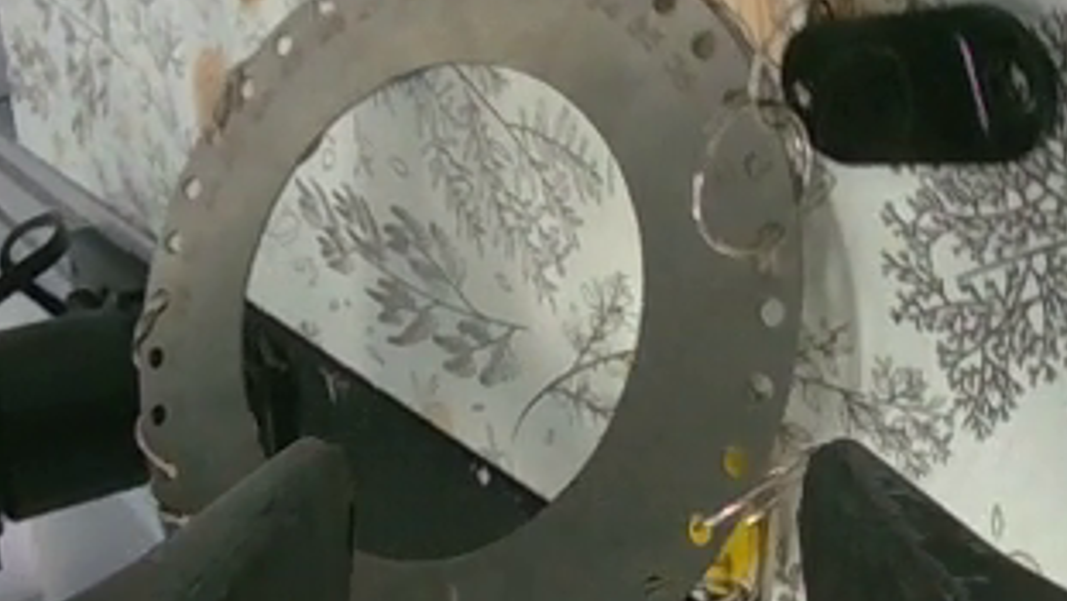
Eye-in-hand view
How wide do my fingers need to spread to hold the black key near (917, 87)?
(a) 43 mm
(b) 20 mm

b

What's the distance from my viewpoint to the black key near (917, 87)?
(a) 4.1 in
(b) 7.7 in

b

